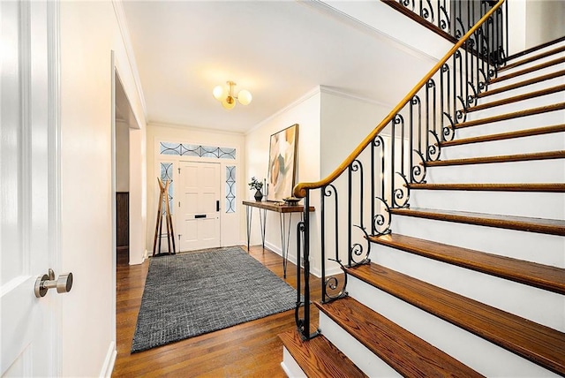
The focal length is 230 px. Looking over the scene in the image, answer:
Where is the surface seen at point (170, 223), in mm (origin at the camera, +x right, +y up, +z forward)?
(-2142, -669, 4465)

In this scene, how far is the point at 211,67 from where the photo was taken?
2.65 meters

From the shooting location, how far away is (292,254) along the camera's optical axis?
3.85m

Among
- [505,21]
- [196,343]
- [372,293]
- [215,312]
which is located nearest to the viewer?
[372,293]

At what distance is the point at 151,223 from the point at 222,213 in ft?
4.50

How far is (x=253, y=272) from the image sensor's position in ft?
11.1

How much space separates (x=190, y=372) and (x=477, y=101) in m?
3.67

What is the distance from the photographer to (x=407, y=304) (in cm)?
134

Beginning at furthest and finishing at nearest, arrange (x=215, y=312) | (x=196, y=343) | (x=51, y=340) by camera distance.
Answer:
(x=215, y=312) > (x=196, y=343) > (x=51, y=340)

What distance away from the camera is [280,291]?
2.75 meters

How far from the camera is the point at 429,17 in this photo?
2.88 meters

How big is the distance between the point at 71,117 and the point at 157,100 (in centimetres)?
294

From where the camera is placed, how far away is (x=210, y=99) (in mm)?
3537

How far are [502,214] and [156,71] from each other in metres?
3.52

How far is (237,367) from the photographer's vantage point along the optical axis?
1621 millimetres

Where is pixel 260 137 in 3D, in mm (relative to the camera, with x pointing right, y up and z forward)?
(-448, 1070, 4820)

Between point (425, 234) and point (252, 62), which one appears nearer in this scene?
point (425, 234)

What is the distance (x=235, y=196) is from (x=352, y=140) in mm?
2960

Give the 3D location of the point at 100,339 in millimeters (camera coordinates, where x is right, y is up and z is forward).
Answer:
(-1120, -925, 1430)

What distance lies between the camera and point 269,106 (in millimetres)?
3916

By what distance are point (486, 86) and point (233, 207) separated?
183 inches

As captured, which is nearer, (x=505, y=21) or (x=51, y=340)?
(x=51, y=340)

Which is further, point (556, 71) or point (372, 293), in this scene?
point (556, 71)
